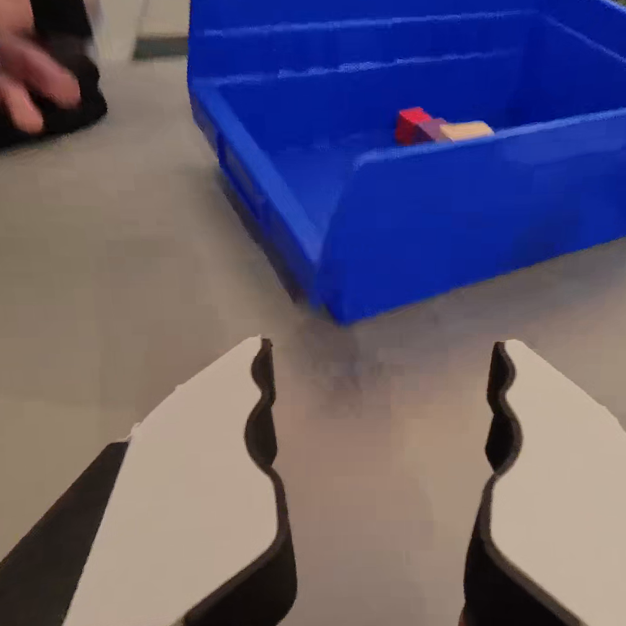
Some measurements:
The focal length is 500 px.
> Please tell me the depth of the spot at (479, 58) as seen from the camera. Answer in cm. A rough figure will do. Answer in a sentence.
The range from the camera to the spot at (479, 58) is 43 centimeters.
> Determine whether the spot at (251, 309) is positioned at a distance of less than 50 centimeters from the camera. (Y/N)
Y.
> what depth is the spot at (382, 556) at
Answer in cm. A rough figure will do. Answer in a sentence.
The distance from the camera to the spot at (382, 556) is 18 centimeters.
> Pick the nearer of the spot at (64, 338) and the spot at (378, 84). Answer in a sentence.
From the camera's viewpoint, the closer of the spot at (64, 338) and the spot at (378, 84) is the spot at (64, 338).
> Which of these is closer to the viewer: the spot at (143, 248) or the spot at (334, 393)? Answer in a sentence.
In this photo, of the spot at (143, 248) and the spot at (334, 393), the one closer to the camera is the spot at (334, 393).
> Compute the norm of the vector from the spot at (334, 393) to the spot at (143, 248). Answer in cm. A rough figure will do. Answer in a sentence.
The vector from the spot at (334, 393) to the spot at (143, 248) has a length of 16 centimeters.
